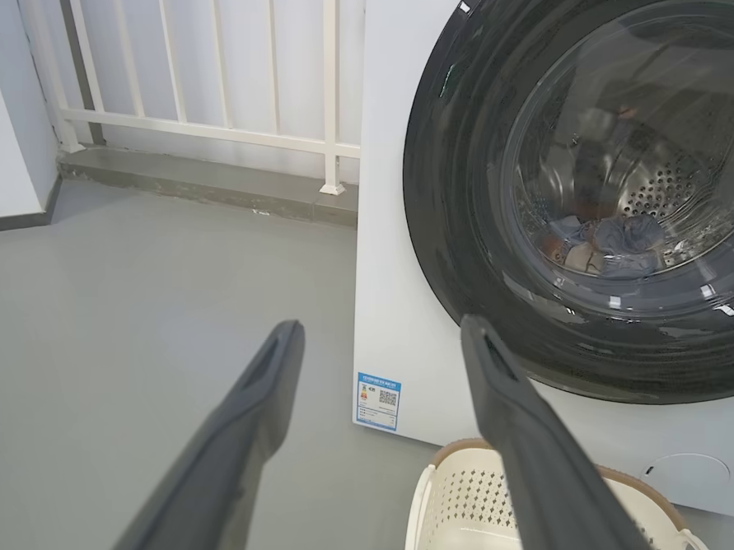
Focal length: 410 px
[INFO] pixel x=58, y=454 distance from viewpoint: 619 mm
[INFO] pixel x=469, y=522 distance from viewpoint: 514 mm
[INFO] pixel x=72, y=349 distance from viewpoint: 808 mm
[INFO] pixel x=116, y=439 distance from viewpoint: 642 mm
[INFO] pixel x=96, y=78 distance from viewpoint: 1272 mm
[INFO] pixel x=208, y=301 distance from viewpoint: 942 mm
